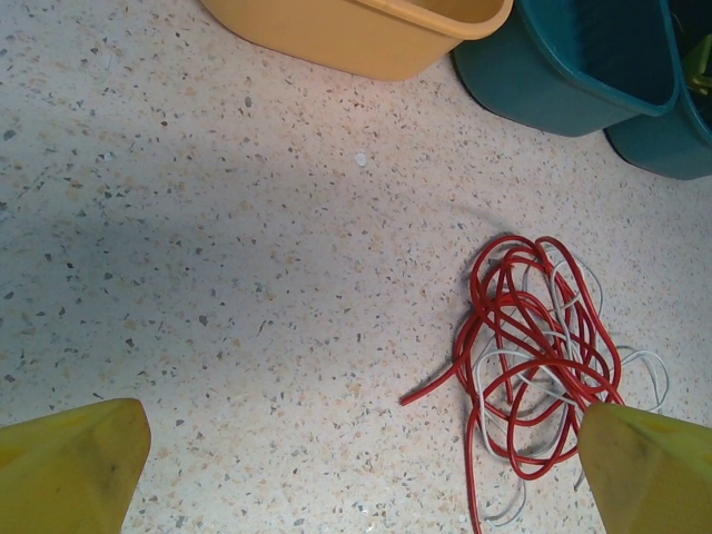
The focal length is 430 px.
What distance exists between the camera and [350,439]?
197 millimetres

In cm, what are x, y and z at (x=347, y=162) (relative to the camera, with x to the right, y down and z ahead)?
(-0.4, -5.4, 22.7)

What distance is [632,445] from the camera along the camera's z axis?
76mm

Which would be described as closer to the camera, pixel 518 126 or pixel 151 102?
pixel 151 102

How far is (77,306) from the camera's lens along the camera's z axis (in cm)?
15.6

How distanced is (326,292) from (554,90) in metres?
0.179

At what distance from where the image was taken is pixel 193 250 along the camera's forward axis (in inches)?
7.08

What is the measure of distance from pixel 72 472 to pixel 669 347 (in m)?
0.408

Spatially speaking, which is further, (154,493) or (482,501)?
(482,501)

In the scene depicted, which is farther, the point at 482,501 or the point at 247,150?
the point at 482,501

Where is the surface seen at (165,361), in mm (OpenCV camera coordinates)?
(-74, 36, 166)

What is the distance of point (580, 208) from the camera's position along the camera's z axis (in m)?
0.324

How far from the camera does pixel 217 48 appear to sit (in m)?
0.204

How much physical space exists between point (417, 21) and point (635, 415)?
16.9 centimetres

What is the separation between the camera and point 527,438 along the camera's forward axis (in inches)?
9.83

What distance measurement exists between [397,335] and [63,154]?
6.47 inches

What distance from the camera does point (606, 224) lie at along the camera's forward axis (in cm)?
33.7
